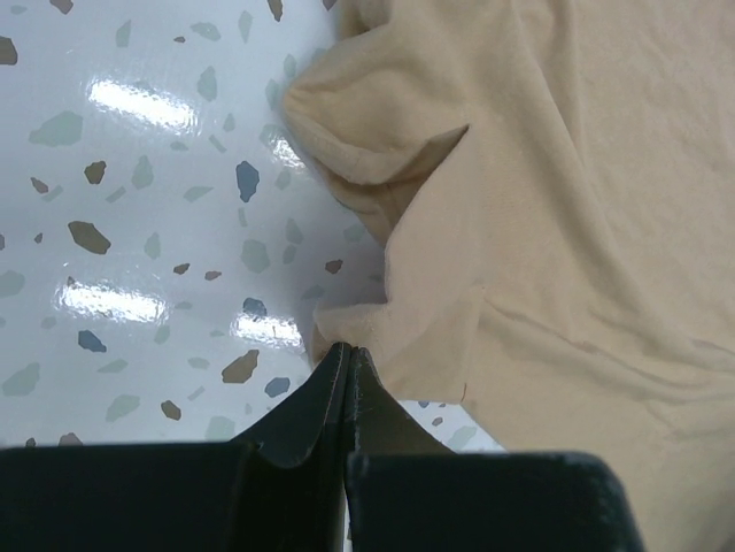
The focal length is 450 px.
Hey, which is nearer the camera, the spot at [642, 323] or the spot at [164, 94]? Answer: the spot at [164, 94]
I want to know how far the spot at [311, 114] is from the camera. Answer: 9.7 inches
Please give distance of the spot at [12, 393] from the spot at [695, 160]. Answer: 18.9 inches
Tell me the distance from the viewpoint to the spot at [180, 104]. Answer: 9.0 inches
